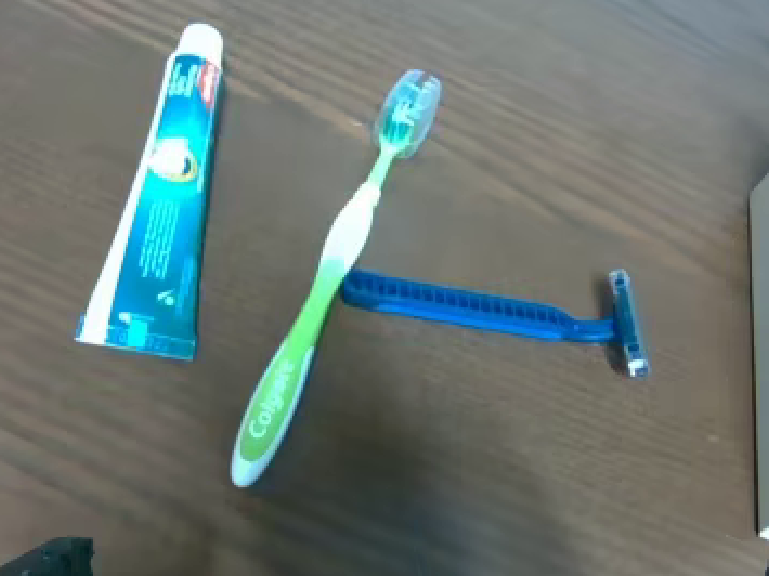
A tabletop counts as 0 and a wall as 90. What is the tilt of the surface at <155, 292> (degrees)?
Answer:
13
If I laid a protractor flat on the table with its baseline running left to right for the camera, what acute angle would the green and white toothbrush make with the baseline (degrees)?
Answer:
71
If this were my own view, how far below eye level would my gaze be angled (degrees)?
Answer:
51
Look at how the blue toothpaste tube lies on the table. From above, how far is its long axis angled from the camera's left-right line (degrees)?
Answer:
87
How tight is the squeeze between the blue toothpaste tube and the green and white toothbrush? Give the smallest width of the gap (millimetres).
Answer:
23
